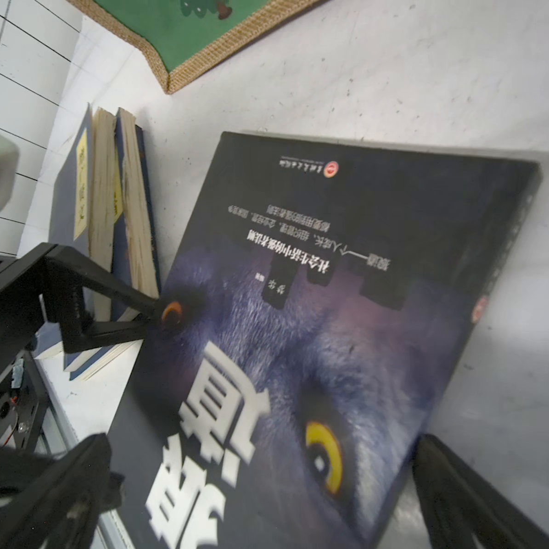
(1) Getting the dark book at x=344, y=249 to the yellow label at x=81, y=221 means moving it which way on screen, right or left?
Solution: left
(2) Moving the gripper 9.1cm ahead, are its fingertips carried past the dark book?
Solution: yes
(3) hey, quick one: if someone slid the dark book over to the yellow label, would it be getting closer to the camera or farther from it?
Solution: farther
